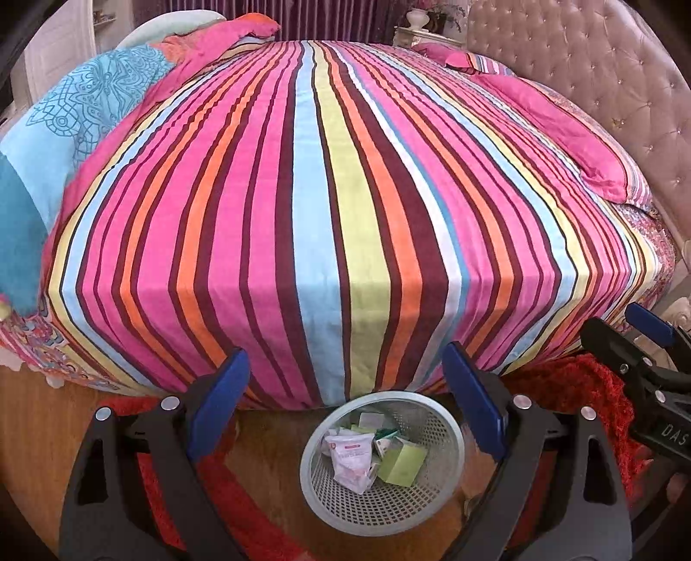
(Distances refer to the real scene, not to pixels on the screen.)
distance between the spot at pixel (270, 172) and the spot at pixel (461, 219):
19 centimeters
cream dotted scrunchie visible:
nope
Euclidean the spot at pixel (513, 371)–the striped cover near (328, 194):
44 centimeters
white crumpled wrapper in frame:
yep
